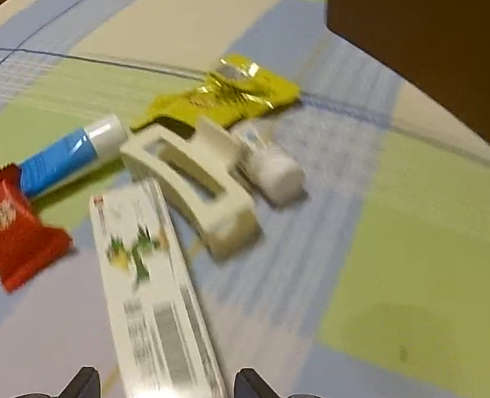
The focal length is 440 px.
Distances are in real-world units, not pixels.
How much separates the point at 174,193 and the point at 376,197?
0.393ft

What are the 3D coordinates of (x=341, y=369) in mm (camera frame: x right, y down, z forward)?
(46, 76, 192)

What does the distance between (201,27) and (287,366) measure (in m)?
0.323

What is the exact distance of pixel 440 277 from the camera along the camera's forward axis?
0.226 meters

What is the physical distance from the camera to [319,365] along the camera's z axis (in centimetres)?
19.3

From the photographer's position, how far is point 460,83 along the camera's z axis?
0.969ft

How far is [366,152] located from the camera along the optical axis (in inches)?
11.41

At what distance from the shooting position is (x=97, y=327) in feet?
0.672

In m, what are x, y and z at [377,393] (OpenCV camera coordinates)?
(0.063, 0.084, 0.183)

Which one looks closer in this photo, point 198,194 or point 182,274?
point 182,274

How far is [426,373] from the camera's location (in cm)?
18.9

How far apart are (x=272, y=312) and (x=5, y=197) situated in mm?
157

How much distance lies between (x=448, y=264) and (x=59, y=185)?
0.764 feet

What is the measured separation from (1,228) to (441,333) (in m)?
0.236

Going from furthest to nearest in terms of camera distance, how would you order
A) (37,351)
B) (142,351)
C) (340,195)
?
(340,195) → (37,351) → (142,351)

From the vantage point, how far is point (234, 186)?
231 mm

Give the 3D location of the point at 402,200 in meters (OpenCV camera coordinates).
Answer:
(0.096, -0.002, 0.262)

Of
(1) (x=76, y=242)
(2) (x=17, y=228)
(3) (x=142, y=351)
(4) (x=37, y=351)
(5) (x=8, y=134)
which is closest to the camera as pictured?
(3) (x=142, y=351)

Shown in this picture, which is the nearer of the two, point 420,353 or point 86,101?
point 420,353

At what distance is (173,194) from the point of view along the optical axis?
235mm

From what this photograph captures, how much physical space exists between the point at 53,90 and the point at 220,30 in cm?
15.9

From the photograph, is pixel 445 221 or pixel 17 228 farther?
pixel 445 221

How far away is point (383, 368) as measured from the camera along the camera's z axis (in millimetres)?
192
